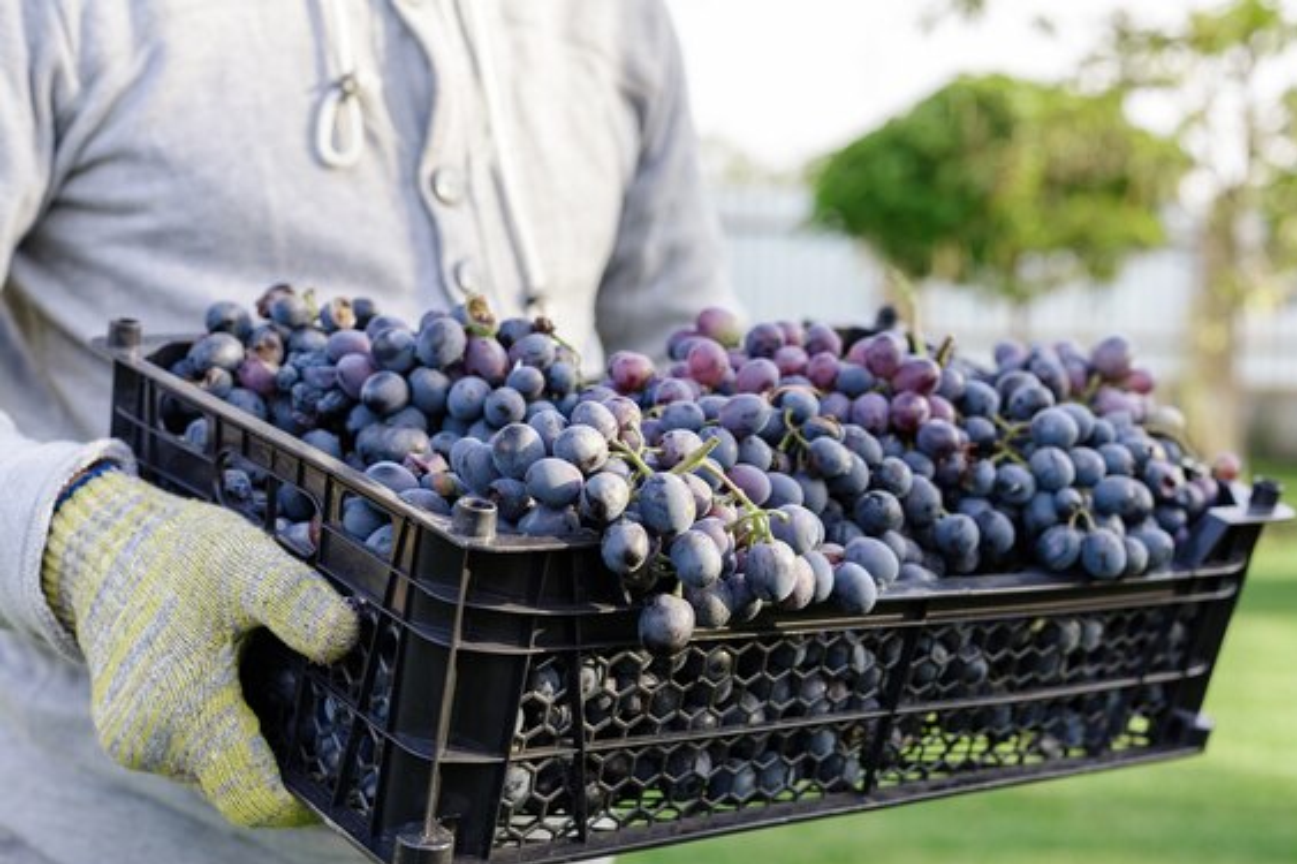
The camera's distance to the knitted work glove comes out to 112 cm.
The depth of the black plastic crate is 112 cm.
The distance from point (994, 434) to the black plastic crate at (692, 731) is 24 cm.
The camera's distance to point (289, 47) comes out to 137 cm.
Point (1182, 590) is at a depth of 129 cm.
Measured from the camera, point (994, 434) is 127 cm away.
Point (468, 411) appears at a camera distance of 118 cm.
